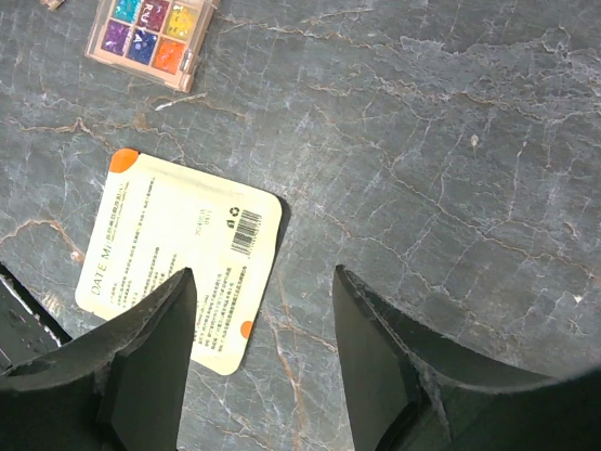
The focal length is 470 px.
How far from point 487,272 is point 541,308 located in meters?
0.026

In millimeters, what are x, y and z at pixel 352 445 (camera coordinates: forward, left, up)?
(231, -25, -108)

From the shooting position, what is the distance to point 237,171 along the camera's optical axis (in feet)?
0.821

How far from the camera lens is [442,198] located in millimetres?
220

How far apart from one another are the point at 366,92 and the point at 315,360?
0.443ft

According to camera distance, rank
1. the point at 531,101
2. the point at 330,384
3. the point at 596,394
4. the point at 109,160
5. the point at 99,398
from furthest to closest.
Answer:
the point at 109,160
the point at 330,384
the point at 531,101
the point at 99,398
the point at 596,394

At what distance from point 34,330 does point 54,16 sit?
20.2 cm

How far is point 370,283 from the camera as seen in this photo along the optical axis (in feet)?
0.753

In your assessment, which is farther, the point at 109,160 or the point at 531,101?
the point at 109,160

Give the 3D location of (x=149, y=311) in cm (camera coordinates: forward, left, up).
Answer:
(10.2, 3.4, -1.9)

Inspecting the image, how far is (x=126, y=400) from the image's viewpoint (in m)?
0.074

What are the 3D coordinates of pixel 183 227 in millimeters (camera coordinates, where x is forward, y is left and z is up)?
(256, 65, -1)

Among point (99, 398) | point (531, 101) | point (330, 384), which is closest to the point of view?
point (99, 398)

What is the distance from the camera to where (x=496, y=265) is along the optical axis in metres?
0.213

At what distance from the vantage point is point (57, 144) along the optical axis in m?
0.287

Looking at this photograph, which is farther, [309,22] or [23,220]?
[23,220]

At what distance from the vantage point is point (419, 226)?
8.78 inches

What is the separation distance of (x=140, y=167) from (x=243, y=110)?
0.230ft

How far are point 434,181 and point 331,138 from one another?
2.12 inches

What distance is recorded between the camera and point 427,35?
0.732 feet

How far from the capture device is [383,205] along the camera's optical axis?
228 millimetres

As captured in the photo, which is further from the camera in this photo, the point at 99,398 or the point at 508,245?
the point at 508,245

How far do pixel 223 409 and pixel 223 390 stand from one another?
1.0 cm
